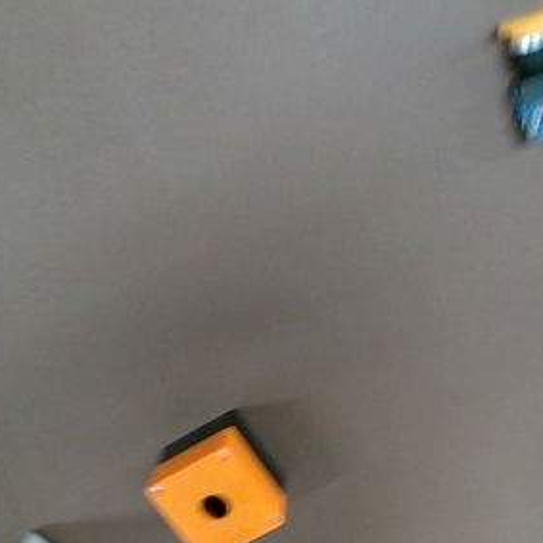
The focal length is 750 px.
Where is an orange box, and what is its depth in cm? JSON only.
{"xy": [219, 495], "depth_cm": 55.8}
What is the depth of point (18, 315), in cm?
56.1
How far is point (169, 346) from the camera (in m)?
0.57
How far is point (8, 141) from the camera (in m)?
0.52
